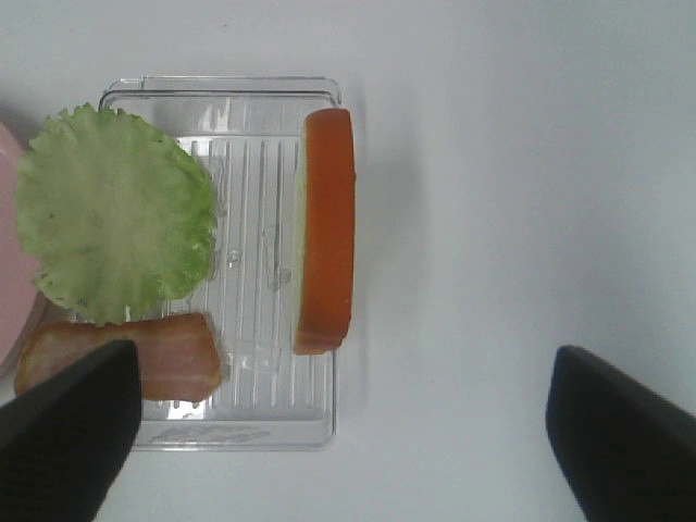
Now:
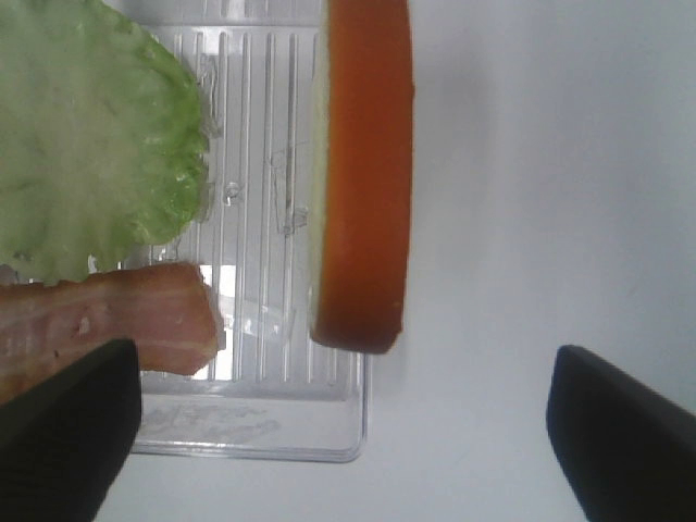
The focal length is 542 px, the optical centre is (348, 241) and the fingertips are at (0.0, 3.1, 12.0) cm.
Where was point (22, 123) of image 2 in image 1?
[87, 206]
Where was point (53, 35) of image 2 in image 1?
[111, 144]
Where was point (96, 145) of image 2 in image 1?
[135, 222]
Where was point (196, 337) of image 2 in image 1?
[203, 371]
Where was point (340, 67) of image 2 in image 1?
[312, 161]
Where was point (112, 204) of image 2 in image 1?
[143, 267]
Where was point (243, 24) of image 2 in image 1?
[244, 135]
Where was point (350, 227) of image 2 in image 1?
[319, 257]
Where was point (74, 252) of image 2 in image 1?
[116, 302]
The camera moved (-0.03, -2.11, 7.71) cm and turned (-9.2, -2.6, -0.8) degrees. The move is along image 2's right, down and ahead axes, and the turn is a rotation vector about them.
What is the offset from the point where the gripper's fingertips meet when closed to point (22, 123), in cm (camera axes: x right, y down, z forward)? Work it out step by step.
Same point in image 1: (87, 206)
Lens distortion: small
Corrected for the turn = (87, 206) rotated by (9.2, 2.6, 0.8) degrees = (112, 115)
Parallax in x = 112 - 22 = 90 px
Pixels from centre = 112 - 348 = -236 px
Depth = (focal length * move right - pixels from centre * move ahead) / parallax = (542 * (-0.03) - (-236) * 7.71) / 90 = (-16.26 - (-1819.56)) / 90 = 1803.3 / 90 = 20.0 cm
Right of the camera = (x - centre x) * depth / focal length = (22 - 348) * 20.0 / 542 = -12.0 cm
Down from the camera = (y - centre y) * depth / focal length = (123 - 241) * 20.0 / 542 = -4.4 cm
From the fingertips = (right, down, depth) - fingertips = (-12.0, -4.4, 20.0) - (0.0, 3.1, 12.0) = (-12.0, -7.5, 8.0) cm
Is that point where the fingertips would close? no
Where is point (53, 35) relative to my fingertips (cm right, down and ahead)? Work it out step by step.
Same point in image 1: (111, 144)
Lens distortion: small
Corrected for the turn = (111, 144) rotated by (9.2, 2.6, 0.8) degrees = (132, 50)
Parallax in x = 132 - 53 = 79 px
Pixels from centre = 132 - 348 = -216 px
Depth = (focal length * move right - pixels from centre * move ahead) / parallax = (542 * (-0.03) - (-216) * 7.71) / 79 = (-16.26 - (-1665.36)) / 79 = 1649.1 / 79 = 20.9 cm
Right of the camera ~ -11.2 cm
Down from the camera ~ -7.9 cm
From the fingertips = (right, down, depth) - fingertips = (-11.2, -7.9, 20.9) - (0.0, 3.1, 12.0) = (-11.2, -11.0, 8.9) cm
Is that point where the fingertips would close? no
